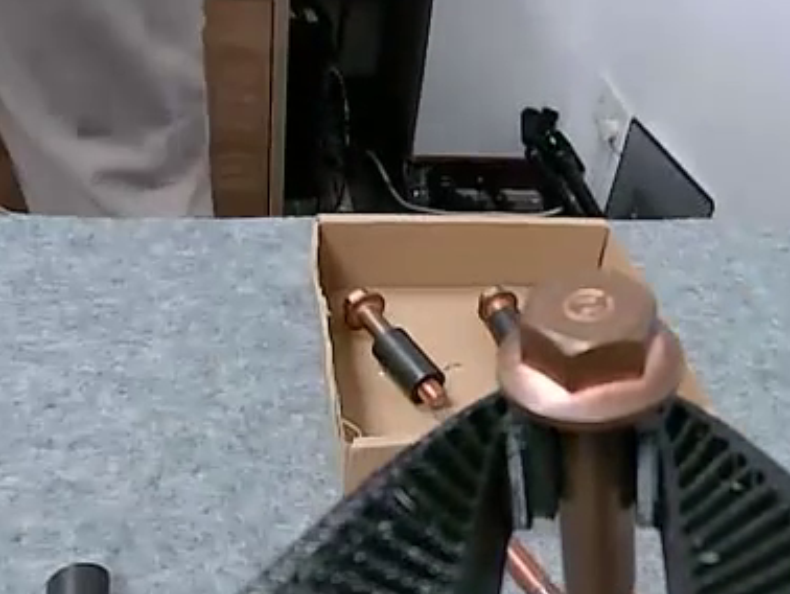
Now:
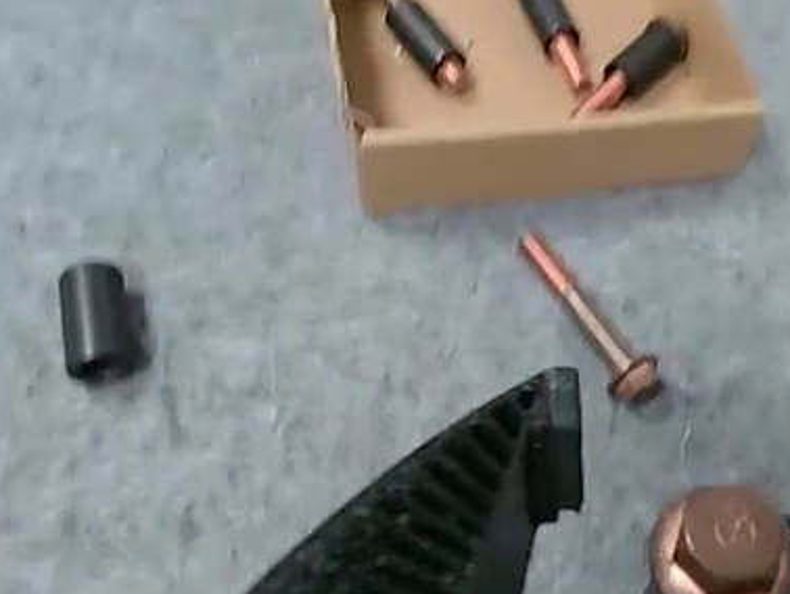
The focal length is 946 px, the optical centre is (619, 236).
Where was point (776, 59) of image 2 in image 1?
[723, 376]
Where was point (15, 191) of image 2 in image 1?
[16, 503]
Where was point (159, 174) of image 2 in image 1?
[152, 487]
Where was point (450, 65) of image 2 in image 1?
[429, 385]
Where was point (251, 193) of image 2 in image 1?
[237, 503]
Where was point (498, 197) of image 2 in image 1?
hidden
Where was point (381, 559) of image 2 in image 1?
on the gripper
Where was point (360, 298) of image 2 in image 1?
out of view
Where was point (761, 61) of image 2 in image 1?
[710, 378]
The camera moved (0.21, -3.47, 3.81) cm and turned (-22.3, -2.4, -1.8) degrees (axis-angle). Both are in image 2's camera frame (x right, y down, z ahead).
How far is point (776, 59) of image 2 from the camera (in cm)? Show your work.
In image 1: (723, 376)
Lens distortion: small
Corrected for the turn = (723, 376) rotated by (22.3, 2.4, 1.8) degrees = (767, 6)
Shift in y = 6 - 59 = -53 px
Pixels from centre = 6 - 236 = -230 px
Depth = (focal length * move down - pixels from centre * move ahead) / shift = (946 * (-3.47) - (-230) * 3.81) / (-53) = (-3282.62 - (-876.3)) / (-53) = -2406.32 / (-53) = 45.4 cm
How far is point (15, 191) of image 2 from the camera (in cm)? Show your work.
In image 1: (16, 503)
Lens distortion: small
Corrected for the turn = (16, 503) rotated by (22.3, 2.4, 1.8) degrees = (84, 108)
Shift in y = 108 - 191 = -83 px
Pixels from centre = 108 - 236 = -128 px
Depth = (focal length * move down - pixels from centre * move ahead) / shift = (946 * (-3.47) - (-128) * 3.81) / (-83) = (-3282.62 - (-487.68)) / (-83) = -2794.94 / (-83) = 33.7 cm
